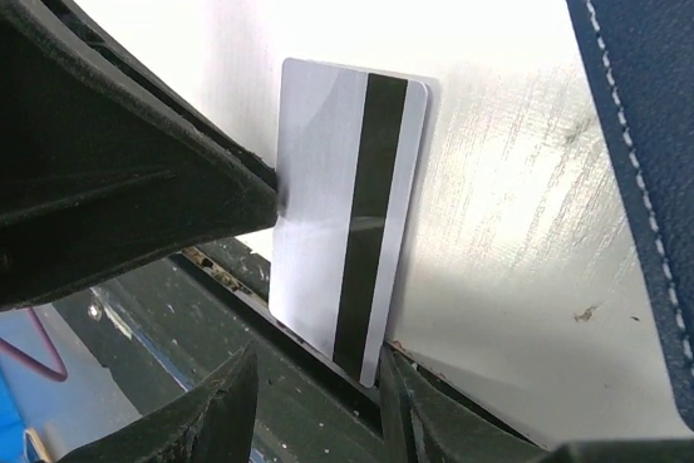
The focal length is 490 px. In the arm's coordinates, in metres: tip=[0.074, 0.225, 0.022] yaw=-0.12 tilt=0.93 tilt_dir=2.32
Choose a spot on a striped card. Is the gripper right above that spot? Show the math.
Striped card: at (349, 123)
Spot straight below the gripper: (341, 349)
Error right in the picture ≈ 0.006 m
Error up in the picture ≈ 0.067 m
Picture right, in the arm's axes = (cos(yaw), sin(yaw)) = (cos(-0.12), sin(-0.12)) = (0.993, -0.120)
Picture up, in the arm's axes = (-sin(yaw), cos(yaw)) = (0.120, 0.993)
Move = error right * picture right + error up * picture up = 0.006 * (0.993, -0.120) + 0.067 * (0.120, 0.993) = (0.014, 0.066) m
Goal = tip + move = (0.074, 0.225) + (0.014, 0.066) = (0.088, 0.291) m
Length of the move = sqrt(0.014^2 + 0.066^2) = 0.067 m
Lined up (within 0.02 m)? 0.067 >= 0.02, so no
